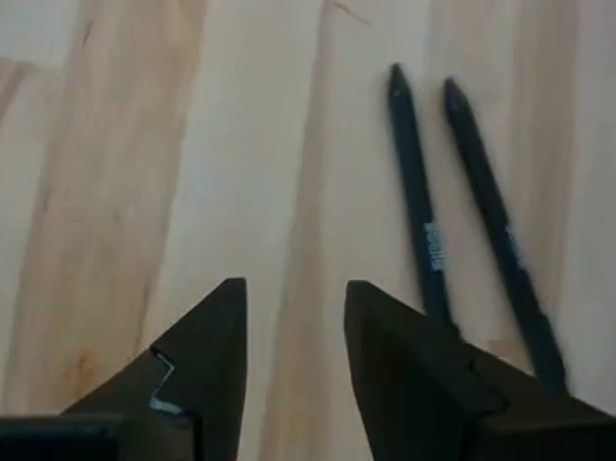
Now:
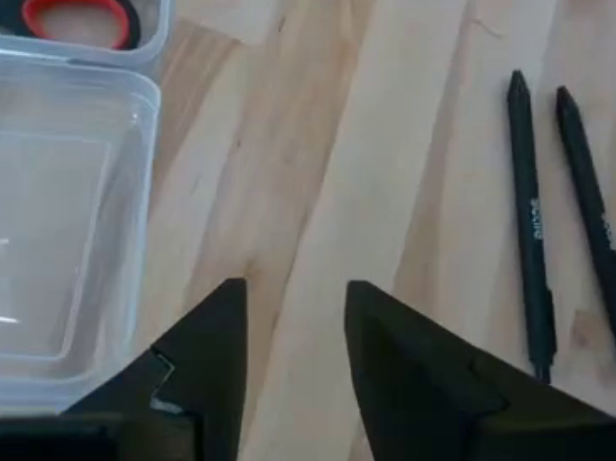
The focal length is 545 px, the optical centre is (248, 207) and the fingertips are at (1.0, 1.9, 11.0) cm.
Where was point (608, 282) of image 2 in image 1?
[520, 304]
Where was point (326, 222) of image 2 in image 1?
[176, 290]
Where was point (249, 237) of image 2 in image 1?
[73, 332]
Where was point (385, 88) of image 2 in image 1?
[234, 102]
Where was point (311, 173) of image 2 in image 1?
[149, 232]
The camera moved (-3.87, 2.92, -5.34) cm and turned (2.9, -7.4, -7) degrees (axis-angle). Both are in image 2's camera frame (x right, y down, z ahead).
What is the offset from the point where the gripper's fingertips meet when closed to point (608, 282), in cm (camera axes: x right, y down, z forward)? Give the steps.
In image 1: (520, 304)
Lens distortion: small
Without the rotation = (520, 304) rotated by (-2.9, 7.4, 7) degrees = (601, 381)
Parallax in y = 381 − 282 = 99 px
Pixels from centre = 381 − 207 = 174 px
Depth = (focal length × move down − pixels from centre × move ahead) / parallax = (545 × 2.92 − 174 × (-5.34)) / 99 = (1591.4 − (-929.16)) / 99 = 2520.56 / 99 = 25.5 cm
Right of the camera ≈ 17.1 cm
Down from the camera ≈ 3.5 cm
From the fingertips = (right, down, depth) − fingertips = (17.1, 3.5, 25.5) − (1.0, 1.9, 11.0) = (16.1, 1.6, 14.5) cm
Between the fingers? no
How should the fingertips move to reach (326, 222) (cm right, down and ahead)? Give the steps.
In image 1: (176, 290)
Lens distortion: small
Without the rotation = (176, 290) rotated by (-2.9, 7.4, 7) degrees = (235, 312)
Parallax in x = 235 − 326 = -91 px
Pixels from centre = 235 − 248 = -13 px
Depth = (focal length × move right − pixels from centre × move ahead) / parallax = (545 × (-3.87) − (-13) × (-5.34)) / (-91) = (-2109.15 − 69.42) / (-91) = -2178.57 / (-91) = 23.9 cm
Right of the camera = (x − centre x) × depth / focal length = (326 − 248) × 23.9 / 545 = 3.4 cm
Down from the camera = (y − centre y) × depth / focal length = (222 − 207) × 23.9 / 545 = 0.7 cm
From the fingertips = (right, down, depth) − fingertips = (3.4, 0.7, 23.9) − (1.0, 1.9, 11.0) = (2.4, -1.2, 12.9) cm
Between the fingers? no
